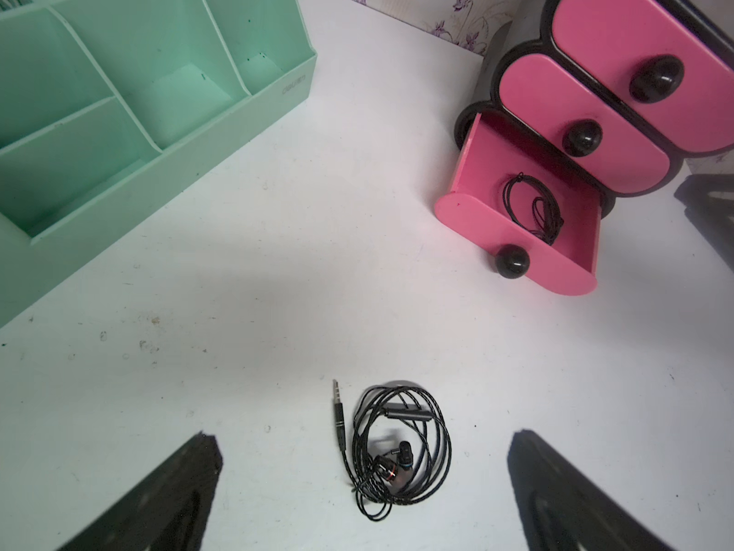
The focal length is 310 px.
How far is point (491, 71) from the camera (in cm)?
31.5
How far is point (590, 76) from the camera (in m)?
0.257
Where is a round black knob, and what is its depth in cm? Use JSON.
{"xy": [657, 79], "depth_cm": 22.1}
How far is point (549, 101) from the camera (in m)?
0.282
